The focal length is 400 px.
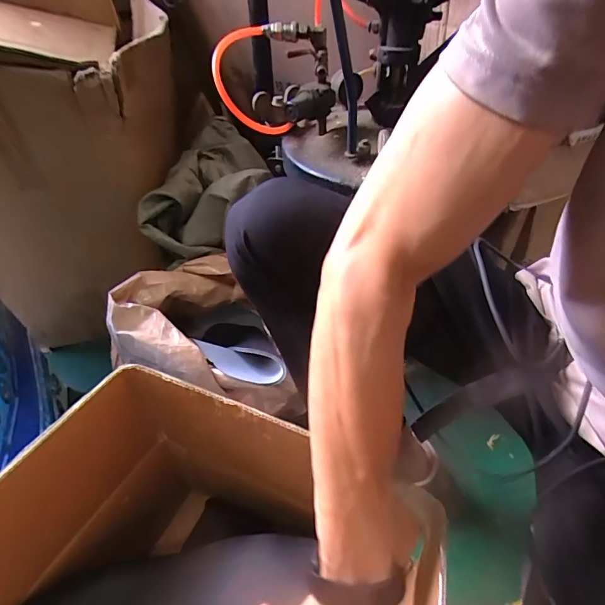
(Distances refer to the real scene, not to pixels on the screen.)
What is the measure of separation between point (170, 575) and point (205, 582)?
0.04 meters

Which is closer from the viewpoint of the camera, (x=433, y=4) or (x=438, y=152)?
(x=438, y=152)

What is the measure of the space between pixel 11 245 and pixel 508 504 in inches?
37.53

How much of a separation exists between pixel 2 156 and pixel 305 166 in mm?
461

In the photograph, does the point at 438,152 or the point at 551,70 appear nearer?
the point at 551,70

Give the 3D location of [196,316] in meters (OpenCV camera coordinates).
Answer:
(-0.217, 0.028, 0.827)

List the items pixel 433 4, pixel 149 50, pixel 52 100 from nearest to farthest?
1. pixel 433 4
2. pixel 52 100
3. pixel 149 50

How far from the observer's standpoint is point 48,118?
22.70 inches

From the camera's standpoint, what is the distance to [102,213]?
0.72 m

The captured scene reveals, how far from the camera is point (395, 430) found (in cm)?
28.6

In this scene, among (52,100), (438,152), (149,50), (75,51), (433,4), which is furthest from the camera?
(75,51)

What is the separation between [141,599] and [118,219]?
0.59 metres

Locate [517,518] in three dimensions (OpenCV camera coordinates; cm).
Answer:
(34.0, 34.2, 63.8)

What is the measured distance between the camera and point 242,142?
2.863 feet

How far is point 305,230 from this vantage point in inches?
14.79

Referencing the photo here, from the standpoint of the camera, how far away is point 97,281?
81.4cm

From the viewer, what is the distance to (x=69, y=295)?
0.81 m

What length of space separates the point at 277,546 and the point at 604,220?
0.43m

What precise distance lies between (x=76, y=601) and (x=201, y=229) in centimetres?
52.4

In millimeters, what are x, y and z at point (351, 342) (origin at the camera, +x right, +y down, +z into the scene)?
(31, 25, 254)

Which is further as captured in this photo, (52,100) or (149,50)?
(149,50)

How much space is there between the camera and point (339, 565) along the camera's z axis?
29.2 cm

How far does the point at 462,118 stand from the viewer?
200mm
